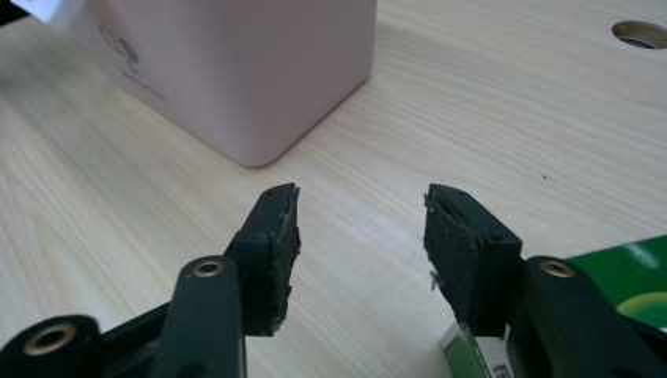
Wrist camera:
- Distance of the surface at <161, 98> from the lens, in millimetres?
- Approximately 244 millimetres.
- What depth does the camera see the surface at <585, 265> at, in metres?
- Approximately 0.103 metres.
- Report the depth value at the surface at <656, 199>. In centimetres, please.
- Approximately 20.4 centimetres.
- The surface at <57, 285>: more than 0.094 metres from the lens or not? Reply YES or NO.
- YES.
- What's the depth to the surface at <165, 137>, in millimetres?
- Approximately 258 millimetres.
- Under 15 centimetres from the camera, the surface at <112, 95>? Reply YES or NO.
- NO.
